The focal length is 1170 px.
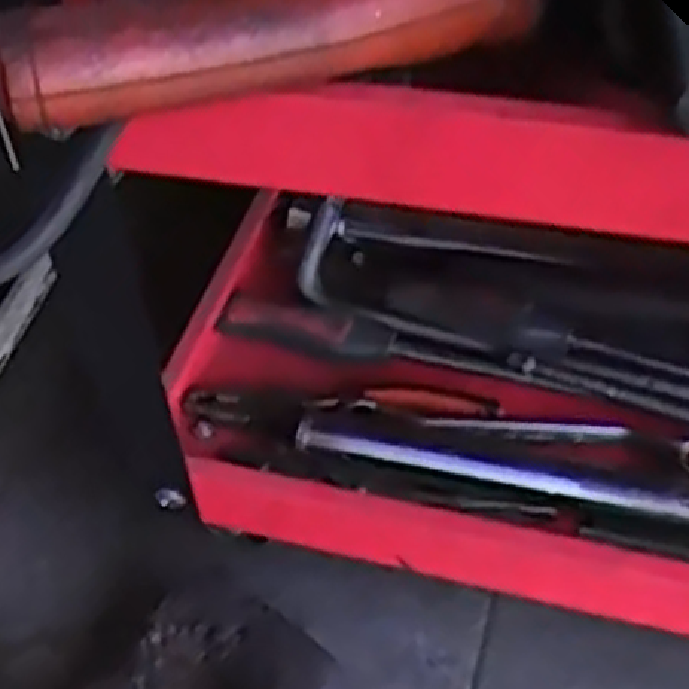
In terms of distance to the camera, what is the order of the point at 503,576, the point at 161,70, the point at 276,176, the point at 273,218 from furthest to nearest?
the point at 273,218 → the point at 503,576 → the point at 276,176 → the point at 161,70

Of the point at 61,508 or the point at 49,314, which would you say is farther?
the point at 49,314

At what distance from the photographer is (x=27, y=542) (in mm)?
665

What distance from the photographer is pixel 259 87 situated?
36.5 centimetres

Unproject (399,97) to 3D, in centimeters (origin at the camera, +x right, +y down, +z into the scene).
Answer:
(1.8, -8.2, 39.5)

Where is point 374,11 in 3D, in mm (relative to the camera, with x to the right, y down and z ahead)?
(9, -104, 373)

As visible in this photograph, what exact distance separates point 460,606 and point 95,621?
19.3cm

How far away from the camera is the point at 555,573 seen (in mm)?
538

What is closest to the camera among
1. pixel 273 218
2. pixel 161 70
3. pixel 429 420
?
pixel 161 70

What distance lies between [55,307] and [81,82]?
44.5 centimetres

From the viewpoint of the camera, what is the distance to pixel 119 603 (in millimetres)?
613

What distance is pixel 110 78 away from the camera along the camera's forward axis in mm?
340

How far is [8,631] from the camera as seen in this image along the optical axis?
0.62 m

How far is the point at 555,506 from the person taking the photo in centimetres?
57.1

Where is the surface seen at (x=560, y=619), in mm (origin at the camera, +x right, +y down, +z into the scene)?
(113, 145, 617)

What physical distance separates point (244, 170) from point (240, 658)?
0.840 ft

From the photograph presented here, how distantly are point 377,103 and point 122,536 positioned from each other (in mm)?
346

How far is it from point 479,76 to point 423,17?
4.1 centimetres

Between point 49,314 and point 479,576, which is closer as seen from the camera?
point 479,576

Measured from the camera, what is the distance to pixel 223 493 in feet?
1.88

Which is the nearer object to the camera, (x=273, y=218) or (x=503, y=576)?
(x=503, y=576)

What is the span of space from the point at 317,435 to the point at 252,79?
0.26m

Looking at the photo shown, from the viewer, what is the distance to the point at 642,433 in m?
0.60
